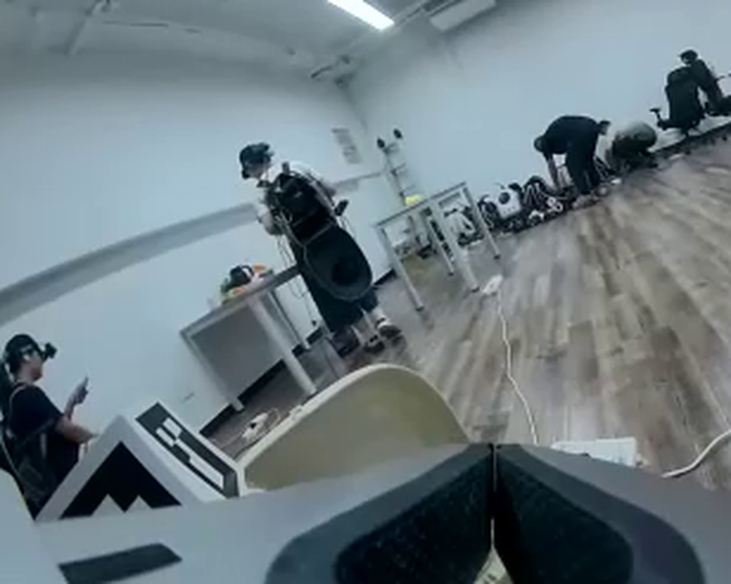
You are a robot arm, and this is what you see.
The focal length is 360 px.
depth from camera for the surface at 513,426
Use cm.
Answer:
Approximately 101.1 cm.
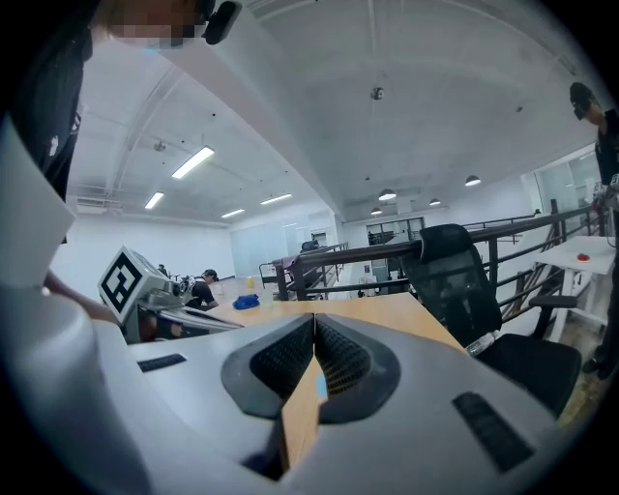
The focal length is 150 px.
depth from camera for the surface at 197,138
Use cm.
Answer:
Approximately 219.6 cm.
